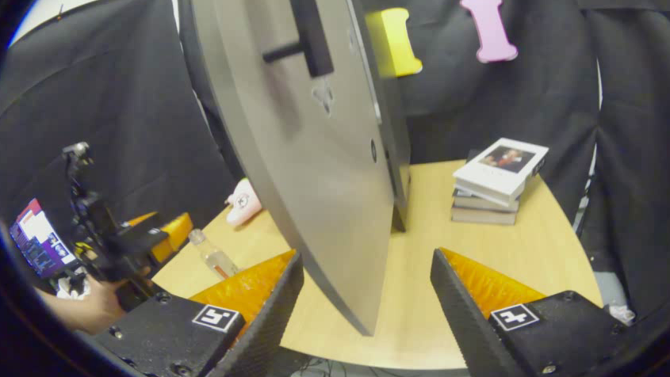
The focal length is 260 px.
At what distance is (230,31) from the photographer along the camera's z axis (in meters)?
0.098

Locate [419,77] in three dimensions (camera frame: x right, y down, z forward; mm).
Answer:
(272, -412, 725)

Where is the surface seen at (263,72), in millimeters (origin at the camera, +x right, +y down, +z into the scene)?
(-43, -74, 128)

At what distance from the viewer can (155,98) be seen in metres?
0.734

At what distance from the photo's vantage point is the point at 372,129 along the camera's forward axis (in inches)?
14.56

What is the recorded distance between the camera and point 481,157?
0.526 m

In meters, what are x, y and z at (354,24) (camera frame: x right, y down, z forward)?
(0.025, -0.299, 0.329)

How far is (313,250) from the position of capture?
169 mm

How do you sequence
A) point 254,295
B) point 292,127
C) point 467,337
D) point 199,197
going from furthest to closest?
point 199,197, point 292,127, point 254,295, point 467,337

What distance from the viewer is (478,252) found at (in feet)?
1.435

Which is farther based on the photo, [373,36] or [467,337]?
[373,36]

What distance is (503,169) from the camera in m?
0.464

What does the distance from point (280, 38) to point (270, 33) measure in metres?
0.012

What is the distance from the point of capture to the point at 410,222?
1.915 feet

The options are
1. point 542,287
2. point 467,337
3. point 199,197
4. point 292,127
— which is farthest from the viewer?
point 199,197

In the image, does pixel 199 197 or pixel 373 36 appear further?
pixel 199 197

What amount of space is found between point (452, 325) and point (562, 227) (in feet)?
1.673

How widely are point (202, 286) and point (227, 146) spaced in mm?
681

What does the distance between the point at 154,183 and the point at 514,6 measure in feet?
4.837

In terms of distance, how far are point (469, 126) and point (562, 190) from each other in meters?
0.521

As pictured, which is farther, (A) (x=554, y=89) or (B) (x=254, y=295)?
(A) (x=554, y=89)

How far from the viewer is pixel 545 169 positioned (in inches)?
27.04

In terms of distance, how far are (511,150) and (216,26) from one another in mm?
640
